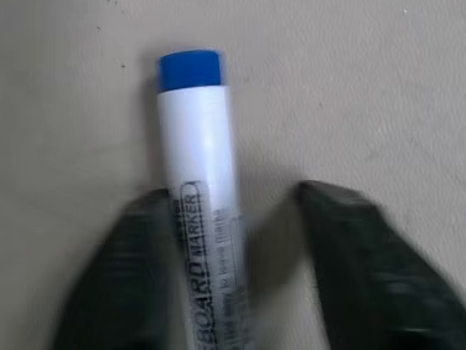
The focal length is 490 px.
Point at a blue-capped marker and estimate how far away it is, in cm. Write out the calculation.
Position in the image: (197, 139)
Opposite edges: (183, 248), (242, 242)
Span in the image = sqrt((242 - 183)**2 + (248 - 242)**2) = 59 px
True span ~ 1.2 cm
Depth = focal length * true span / span in the image = 490 * 1.2 / 59 = 10.0 cm
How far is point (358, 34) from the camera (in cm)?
10.3
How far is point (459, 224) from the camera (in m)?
0.107
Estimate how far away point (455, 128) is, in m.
0.105
